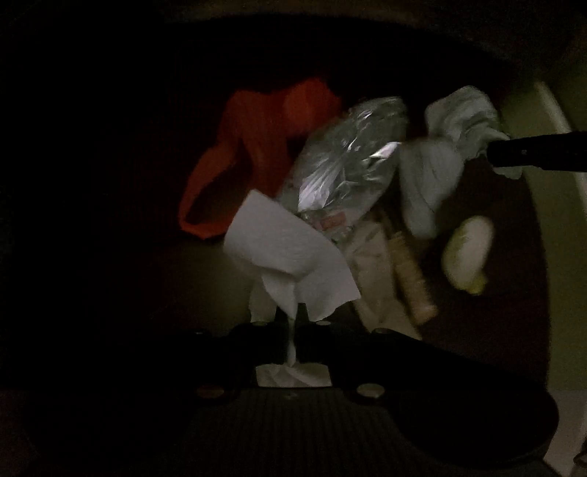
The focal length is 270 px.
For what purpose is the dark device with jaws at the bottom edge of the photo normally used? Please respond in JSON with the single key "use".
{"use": "gripping and picking up objects"}

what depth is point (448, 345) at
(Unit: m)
I'd estimate 0.245 m.

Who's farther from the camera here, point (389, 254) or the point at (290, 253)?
It would be point (389, 254).

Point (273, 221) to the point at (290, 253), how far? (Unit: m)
Looks like 0.017 m.

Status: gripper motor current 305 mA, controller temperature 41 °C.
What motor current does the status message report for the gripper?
305 mA

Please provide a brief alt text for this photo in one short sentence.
A gripper holds a thin white sheet above assorted items on a dark surface.

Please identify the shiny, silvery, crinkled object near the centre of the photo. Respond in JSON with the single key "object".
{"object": "crinkled silvery wrapper or packet"}

